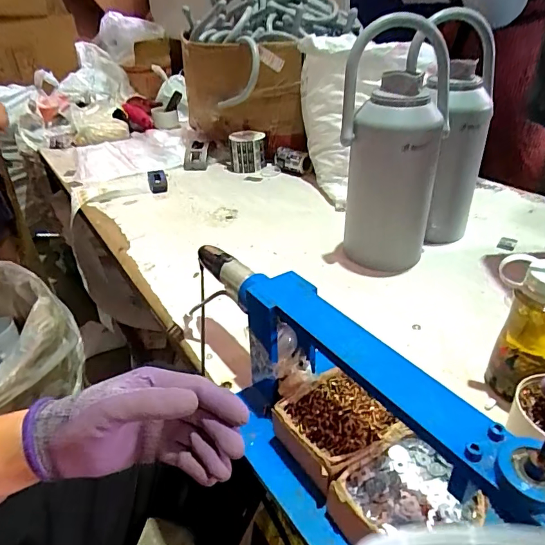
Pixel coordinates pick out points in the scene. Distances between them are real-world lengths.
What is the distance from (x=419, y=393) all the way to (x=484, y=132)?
2.082 ft

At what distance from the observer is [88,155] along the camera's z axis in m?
1.531

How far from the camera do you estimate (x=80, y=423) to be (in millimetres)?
305

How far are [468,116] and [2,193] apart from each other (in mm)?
1443

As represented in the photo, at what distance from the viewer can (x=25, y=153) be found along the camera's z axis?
1.886 m

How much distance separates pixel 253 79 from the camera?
46.60 inches

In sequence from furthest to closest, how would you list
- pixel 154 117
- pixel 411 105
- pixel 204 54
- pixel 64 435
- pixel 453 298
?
pixel 154 117 > pixel 204 54 > pixel 453 298 > pixel 411 105 > pixel 64 435

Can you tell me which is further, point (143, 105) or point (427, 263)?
point (143, 105)

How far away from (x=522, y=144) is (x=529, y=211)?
0.366 m

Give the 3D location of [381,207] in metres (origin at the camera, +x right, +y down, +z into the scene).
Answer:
(0.212, -0.127, 0.838)

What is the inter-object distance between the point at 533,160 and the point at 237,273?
1.182 m

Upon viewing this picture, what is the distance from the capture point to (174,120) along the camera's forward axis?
1773 millimetres

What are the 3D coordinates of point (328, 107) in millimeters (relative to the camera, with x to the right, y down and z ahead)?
(138, -407, 1058)

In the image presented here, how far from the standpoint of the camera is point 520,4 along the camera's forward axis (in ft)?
3.638

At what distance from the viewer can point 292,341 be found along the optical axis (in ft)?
1.837

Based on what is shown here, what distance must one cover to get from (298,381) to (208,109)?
3.559 ft

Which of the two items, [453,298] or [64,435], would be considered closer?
[64,435]

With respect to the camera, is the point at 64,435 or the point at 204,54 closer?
the point at 64,435

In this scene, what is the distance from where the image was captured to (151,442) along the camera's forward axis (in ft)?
1.165

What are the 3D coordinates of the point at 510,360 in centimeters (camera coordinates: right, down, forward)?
(31.4, 11.5, 56.8)

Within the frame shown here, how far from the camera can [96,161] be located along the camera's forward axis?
1.494 metres

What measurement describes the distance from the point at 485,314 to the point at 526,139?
78.6cm

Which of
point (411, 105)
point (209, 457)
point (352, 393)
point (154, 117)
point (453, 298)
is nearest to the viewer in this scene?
point (209, 457)
